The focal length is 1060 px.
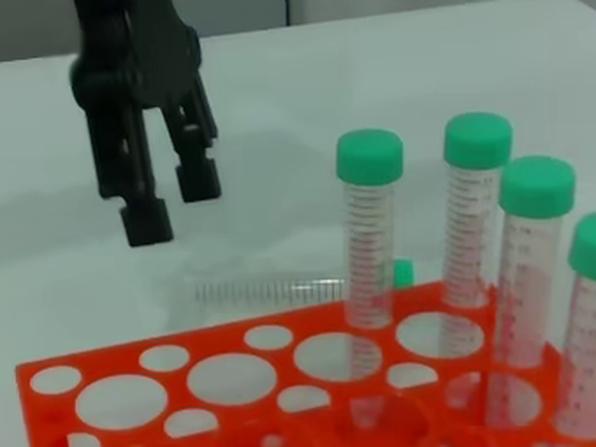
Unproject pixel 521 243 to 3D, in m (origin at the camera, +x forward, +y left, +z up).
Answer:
(0.331, -0.068, -0.006)

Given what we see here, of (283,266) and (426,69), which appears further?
(426,69)

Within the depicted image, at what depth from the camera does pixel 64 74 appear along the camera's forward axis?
756 millimetres

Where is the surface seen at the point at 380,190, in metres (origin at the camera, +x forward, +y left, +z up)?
(0.349, -0.027, 0.010)

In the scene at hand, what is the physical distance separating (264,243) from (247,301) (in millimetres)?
55

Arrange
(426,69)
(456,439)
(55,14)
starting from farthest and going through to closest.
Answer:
1. (55,14)
2. (426,69)
3. (456,439)

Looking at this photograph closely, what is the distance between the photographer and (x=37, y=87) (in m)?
0.737

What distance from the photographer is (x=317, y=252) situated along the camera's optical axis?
54.4cm

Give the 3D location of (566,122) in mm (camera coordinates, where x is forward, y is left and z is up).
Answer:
(664, -161, 60)

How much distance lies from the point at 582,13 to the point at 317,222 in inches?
14.27

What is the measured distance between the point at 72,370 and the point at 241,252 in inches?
7.22

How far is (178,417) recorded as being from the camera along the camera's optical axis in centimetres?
35.7

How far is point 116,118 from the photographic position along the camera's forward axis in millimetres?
411

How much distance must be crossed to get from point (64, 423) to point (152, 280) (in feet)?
0.620

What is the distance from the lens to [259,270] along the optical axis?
0.529 m

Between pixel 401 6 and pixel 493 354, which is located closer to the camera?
pixel 493 354

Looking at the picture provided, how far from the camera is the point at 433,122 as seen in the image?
2.220 feet

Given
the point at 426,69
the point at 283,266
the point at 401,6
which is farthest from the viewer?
the point at 401,6

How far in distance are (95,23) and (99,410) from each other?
15.3 centimetres

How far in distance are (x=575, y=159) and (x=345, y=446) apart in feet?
1.124

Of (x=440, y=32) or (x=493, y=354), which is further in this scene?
(x=440, y=32)

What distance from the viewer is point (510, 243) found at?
1.093ft

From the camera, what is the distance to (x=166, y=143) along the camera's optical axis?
65.7cm
